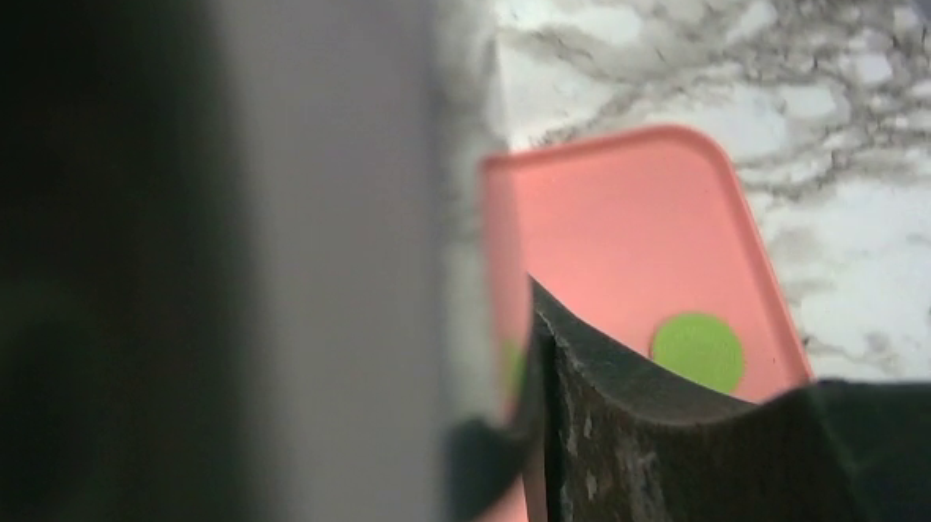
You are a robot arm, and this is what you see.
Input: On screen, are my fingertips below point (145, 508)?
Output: No.
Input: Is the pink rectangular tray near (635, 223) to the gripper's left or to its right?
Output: From what I can see, right.
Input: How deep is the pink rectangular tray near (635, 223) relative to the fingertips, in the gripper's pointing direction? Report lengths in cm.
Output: Approximately 13.4 cm.
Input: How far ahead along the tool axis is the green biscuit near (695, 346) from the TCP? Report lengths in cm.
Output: 6.6 cm from the fingertips.
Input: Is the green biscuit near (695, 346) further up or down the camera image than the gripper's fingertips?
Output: The green biscuit near (695, 346) is further down in the camera image.
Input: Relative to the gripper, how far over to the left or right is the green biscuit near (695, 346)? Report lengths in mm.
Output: From here, 141 mm right.
